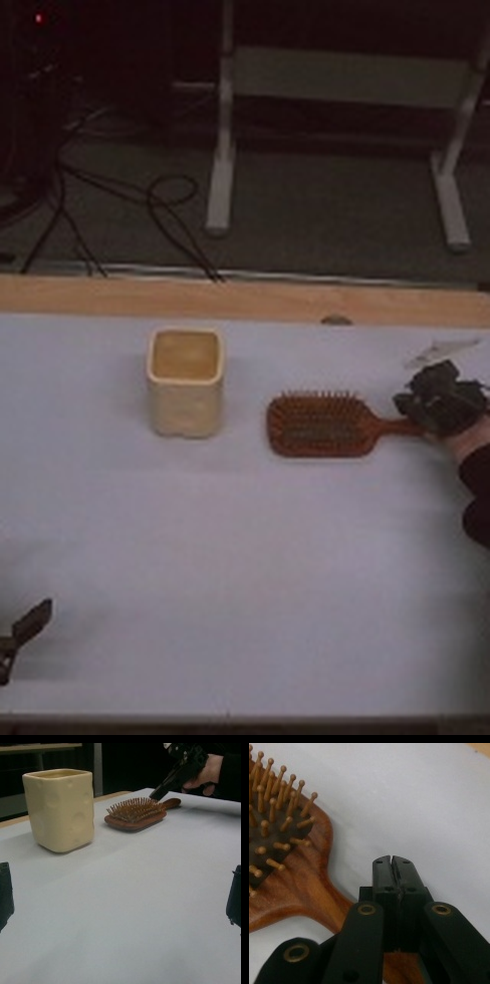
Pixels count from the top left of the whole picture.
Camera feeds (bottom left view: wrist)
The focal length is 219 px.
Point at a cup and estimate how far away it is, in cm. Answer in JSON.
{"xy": [59, 807], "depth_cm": 29.5}
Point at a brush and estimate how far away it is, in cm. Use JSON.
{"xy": [134, 813], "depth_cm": 42.4}
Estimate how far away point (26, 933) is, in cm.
20.2
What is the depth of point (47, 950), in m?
0.18
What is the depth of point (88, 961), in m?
0.17
